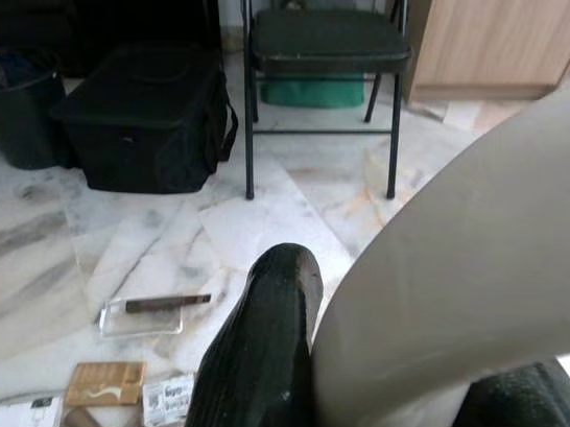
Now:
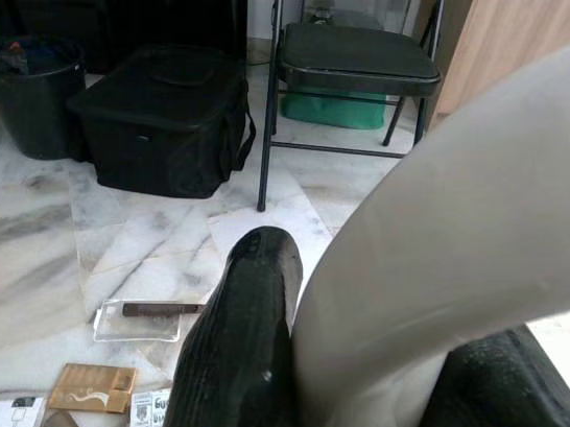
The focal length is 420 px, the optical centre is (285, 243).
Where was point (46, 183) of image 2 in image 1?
[38, 192]
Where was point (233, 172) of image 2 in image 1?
[219, 163]
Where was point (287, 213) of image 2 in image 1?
[276, 199]
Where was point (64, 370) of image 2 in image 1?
[76, 369]
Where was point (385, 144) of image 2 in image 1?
[367, 121]
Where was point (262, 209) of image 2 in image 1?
[251, 197]
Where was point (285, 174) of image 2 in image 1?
[270, 161]
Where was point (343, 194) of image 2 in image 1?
[329, 175]
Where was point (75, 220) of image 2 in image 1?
[71, 226]
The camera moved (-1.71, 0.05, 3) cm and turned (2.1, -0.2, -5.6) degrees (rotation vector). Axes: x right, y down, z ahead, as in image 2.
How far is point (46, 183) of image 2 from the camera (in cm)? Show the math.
Same point in image 1: (38, 192)
Lens distortion: small
Without the rotation = (38, 192) rotated by (-2.1, 0.2, 5.6) degrees = (47, 184)
Disparity in x = 47 - 46 = 1 px, too small to triangulate
Depth ~ 109.5 cm
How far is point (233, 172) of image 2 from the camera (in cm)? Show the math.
Same point in image 1: (219, 163)
Lens distortion: small
Without the rotation = (219, 163) rotated by (-2.1, 0.2, 5.6) degrees = (228, 173)
Disparity in x = 228 - 233 = -5 px, too small to triangulate
Depth ~ 119.2 cm
